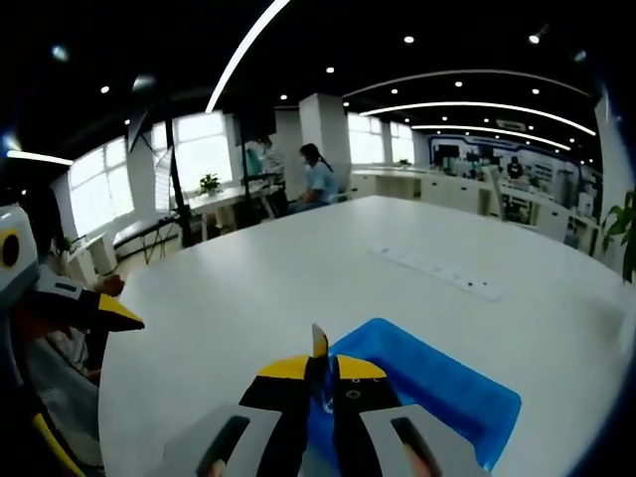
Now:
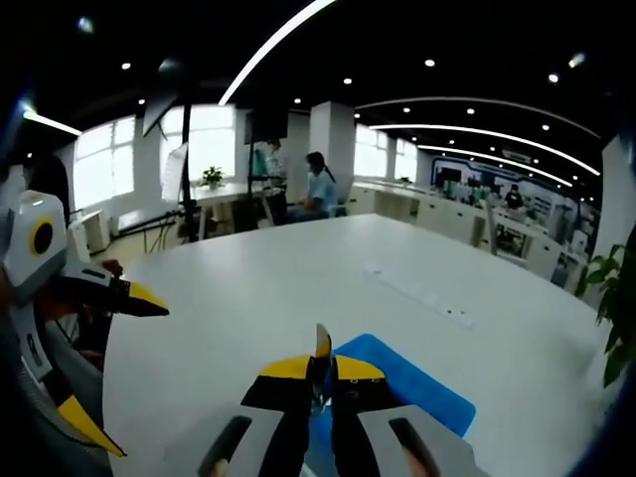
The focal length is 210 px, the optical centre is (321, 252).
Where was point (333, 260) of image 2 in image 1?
[336, 245]
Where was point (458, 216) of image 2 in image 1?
[462, 190]
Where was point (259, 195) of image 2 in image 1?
[258, 194]
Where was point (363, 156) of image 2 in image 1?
[358, 143]
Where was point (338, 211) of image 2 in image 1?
[339, 199]
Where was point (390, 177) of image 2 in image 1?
[388, 161]
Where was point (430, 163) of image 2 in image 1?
[427, 142]
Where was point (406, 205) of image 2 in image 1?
[409, 186]
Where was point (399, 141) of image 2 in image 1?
[393, 124]
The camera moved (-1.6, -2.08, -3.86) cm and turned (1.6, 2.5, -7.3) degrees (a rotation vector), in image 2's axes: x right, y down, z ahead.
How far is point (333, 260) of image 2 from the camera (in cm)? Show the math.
Same point in image 1: (336, 245)
Lens distortion: small
Corrected for the turn = (336, 245) rotated by (-1.6, -2.5, 7.3) degrees = (327, 252)
Disparity in y = 252 - 260 = -8 px, too small to triangulate
Depth by eye: about 55.1 cm
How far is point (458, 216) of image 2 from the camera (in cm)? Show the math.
Same point in image 1: (462, 190)
Lens distortion: too large to triangulate
Depth by eye: about 205.2 cm
